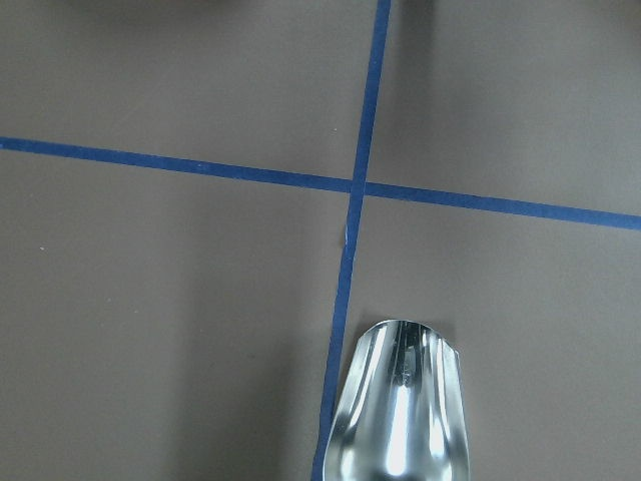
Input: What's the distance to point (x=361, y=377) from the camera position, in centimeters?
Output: Approximately 33.0 cm
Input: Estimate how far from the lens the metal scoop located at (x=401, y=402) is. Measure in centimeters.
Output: Approximately 32.4 cm
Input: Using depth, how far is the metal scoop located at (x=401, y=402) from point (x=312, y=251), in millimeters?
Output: Approximately 125 mm
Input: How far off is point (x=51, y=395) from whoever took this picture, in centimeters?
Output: Approximately 36.7 cm
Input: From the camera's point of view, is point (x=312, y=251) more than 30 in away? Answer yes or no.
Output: No
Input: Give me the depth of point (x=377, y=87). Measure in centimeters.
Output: Approximately 34.7 cm
